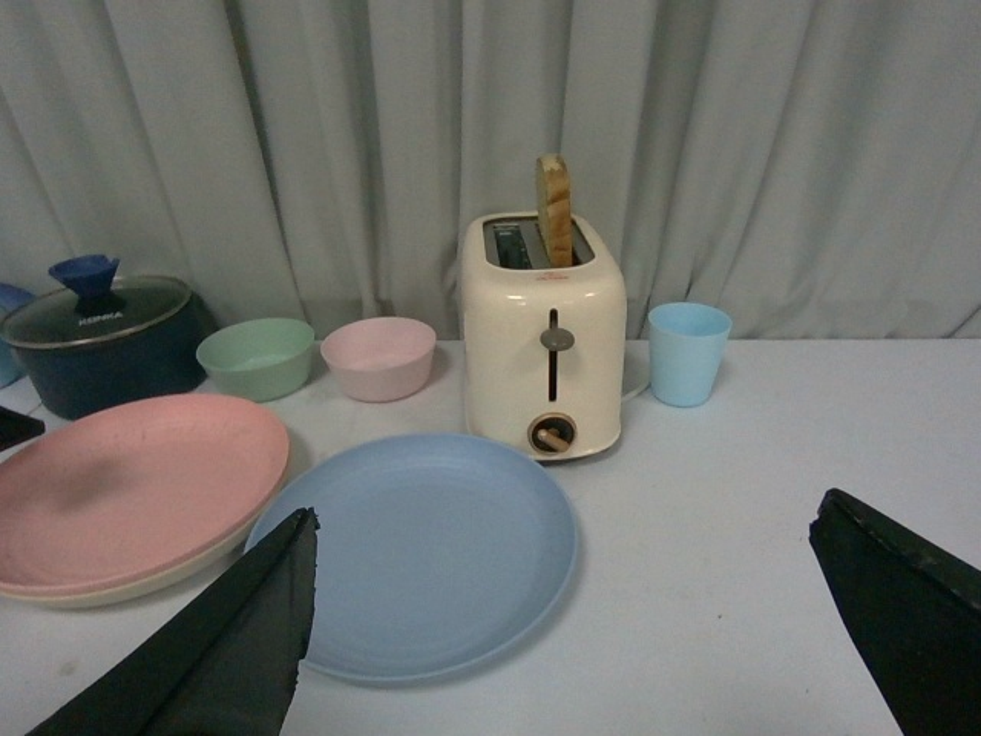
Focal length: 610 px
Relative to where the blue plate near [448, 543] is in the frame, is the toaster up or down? Up.
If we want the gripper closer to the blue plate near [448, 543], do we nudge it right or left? Left.
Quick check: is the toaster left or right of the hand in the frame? Right.
